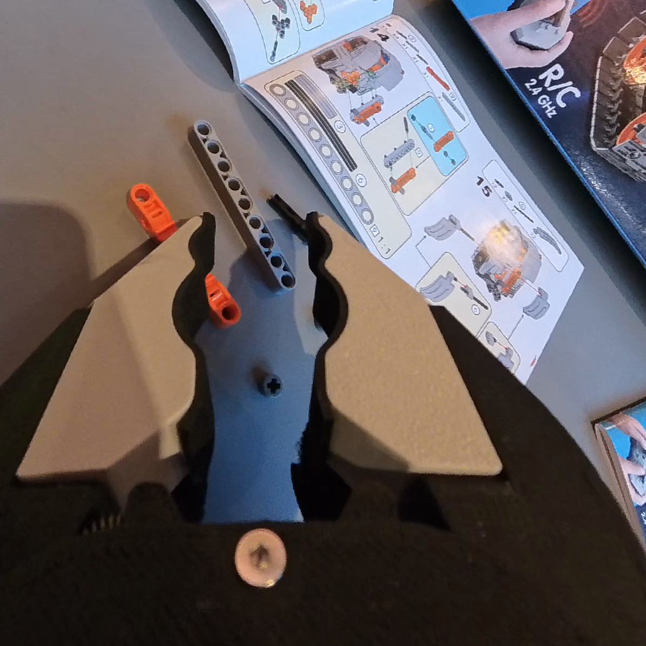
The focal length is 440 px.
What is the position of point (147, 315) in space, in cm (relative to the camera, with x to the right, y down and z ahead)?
(-3.7, -0.2, 8.9)

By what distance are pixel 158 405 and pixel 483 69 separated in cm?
29.3

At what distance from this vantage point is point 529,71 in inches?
9.19

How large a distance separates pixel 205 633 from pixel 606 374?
26.5cm

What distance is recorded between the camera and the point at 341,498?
0.524 feet

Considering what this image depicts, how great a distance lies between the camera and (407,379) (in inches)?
3.23

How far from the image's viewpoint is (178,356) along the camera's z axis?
0.081 metres

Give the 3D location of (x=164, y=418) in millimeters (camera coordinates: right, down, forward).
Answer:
(-26, 15, 71)

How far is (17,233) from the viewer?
0.117 m

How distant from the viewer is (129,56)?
14.4cm

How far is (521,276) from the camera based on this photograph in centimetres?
23.9

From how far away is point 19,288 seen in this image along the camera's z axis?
11.6cm

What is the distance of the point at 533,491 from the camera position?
0.227 feet

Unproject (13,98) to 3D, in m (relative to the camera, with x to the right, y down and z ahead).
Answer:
(-0.101, -0.073, 0.120)
